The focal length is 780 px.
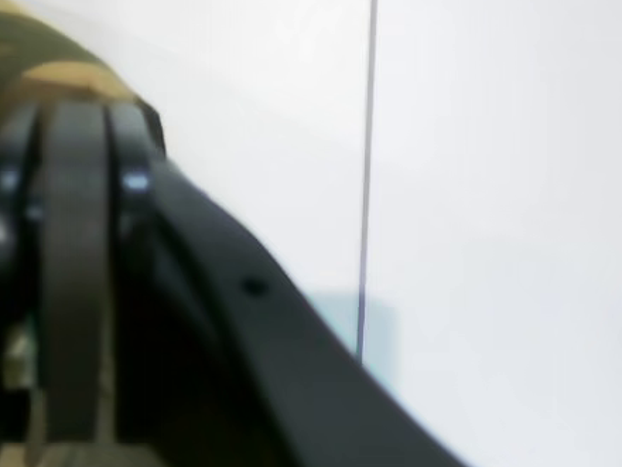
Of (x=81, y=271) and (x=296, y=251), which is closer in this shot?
(x=81, y=271)

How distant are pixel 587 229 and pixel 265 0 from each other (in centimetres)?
9.5

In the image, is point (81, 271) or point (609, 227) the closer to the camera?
point (81, 271)

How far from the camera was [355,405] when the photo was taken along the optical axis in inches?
2.76

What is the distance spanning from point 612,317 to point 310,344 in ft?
0.49

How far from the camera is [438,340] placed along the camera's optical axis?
0.688 ft

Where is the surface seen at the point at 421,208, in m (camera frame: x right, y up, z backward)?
(0.026, 0.006, -0.207)

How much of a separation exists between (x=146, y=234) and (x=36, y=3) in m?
0.14

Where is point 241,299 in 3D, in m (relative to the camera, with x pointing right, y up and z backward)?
(-0.007, -0.007, -0.080)

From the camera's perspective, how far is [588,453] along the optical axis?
21.3 cm

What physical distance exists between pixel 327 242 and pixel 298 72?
0.143ft

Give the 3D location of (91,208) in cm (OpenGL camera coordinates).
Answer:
(-2.5, 0.3, -8.8)

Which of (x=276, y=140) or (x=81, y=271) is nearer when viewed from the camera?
(x=81, y=271)

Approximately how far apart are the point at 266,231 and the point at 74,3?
0.08 metres

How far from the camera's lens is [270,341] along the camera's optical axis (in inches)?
2.97

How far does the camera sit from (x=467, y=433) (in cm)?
21.0

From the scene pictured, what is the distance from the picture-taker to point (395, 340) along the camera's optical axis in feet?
0.69

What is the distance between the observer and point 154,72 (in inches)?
7.91

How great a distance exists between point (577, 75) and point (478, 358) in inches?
2.80

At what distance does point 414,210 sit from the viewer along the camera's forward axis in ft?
0.68

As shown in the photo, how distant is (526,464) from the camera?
21.2cm
